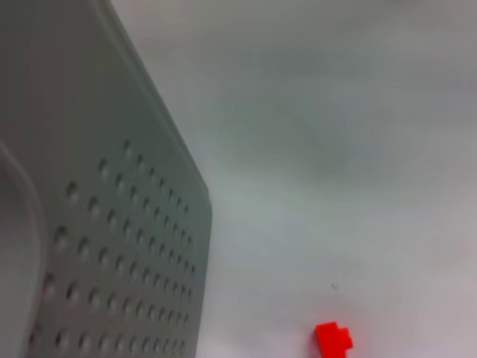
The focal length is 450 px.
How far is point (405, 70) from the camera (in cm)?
24.7
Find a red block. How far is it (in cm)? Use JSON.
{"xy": [333, 339], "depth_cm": 19.7}
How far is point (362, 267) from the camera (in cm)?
21.7
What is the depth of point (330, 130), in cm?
24.3
